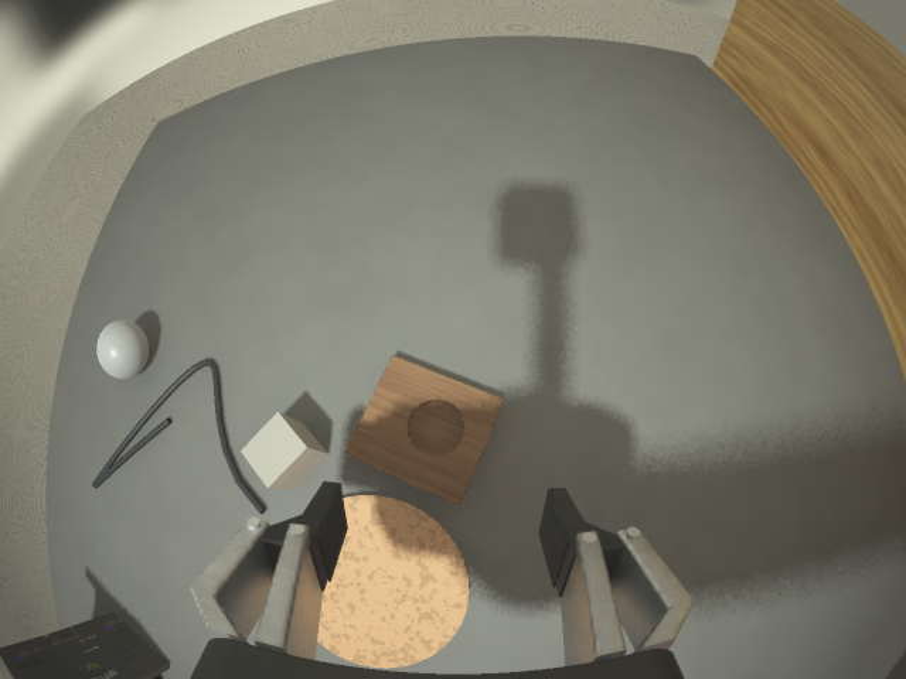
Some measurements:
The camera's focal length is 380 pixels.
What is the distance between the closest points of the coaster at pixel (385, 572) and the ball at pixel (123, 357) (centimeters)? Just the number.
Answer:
16.3
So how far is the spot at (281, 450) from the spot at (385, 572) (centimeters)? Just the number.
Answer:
8.0
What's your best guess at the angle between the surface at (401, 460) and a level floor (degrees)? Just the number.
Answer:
0
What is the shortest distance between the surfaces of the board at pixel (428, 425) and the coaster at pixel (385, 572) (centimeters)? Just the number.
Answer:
1.0
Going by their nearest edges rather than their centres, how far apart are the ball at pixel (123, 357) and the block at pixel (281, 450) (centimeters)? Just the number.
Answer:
12.4
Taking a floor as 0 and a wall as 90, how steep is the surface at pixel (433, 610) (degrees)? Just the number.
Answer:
0
